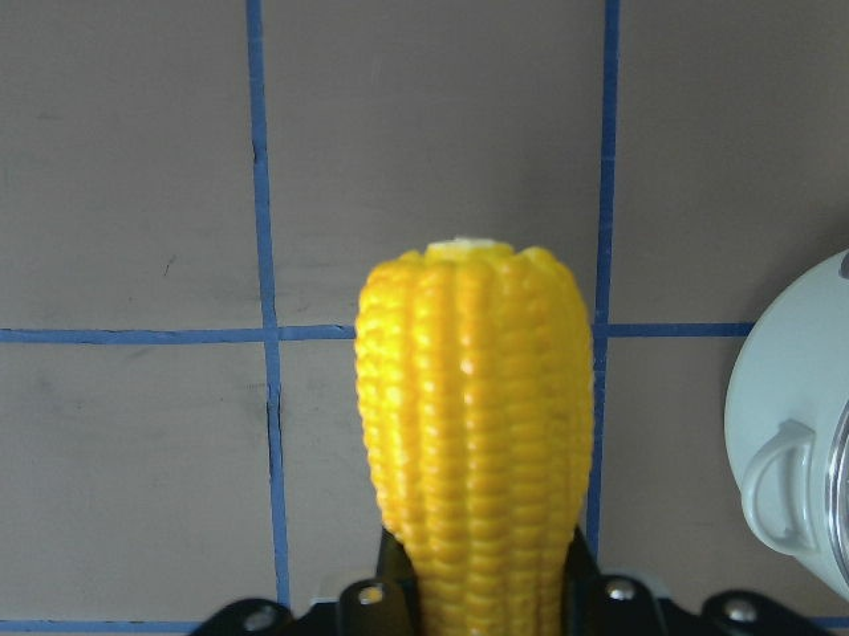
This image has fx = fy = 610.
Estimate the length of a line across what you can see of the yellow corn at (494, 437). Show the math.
Physical size ≈ 4.8 cm
Edge pixels: (364, 437), (590, 437)
Size in pixels = 590 - 364 = 226 px
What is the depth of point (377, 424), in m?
0.126
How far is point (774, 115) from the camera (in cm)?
41.9
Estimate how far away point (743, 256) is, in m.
0.434
